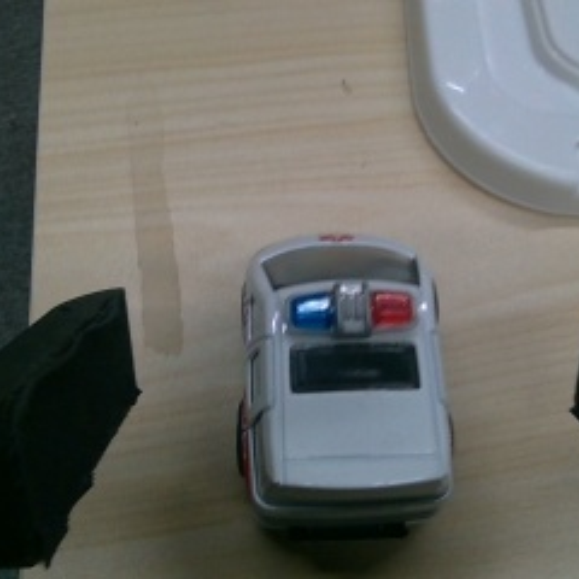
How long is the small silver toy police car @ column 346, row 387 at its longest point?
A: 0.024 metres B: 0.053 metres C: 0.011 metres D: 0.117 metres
B: 0.053 metres
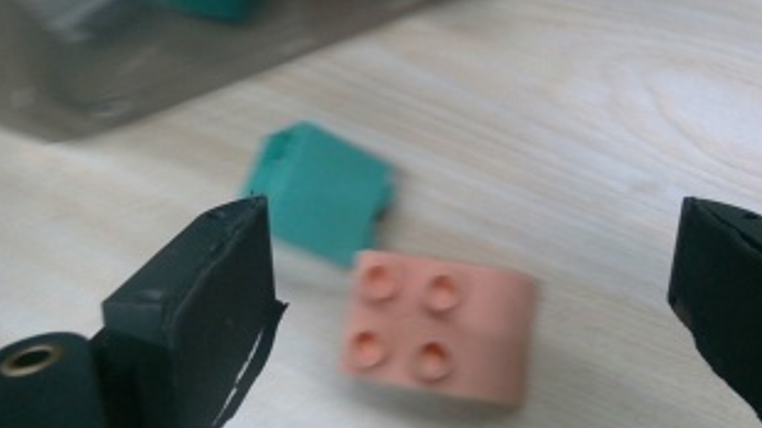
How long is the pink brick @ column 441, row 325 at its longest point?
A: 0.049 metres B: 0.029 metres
A: 0.049 metres
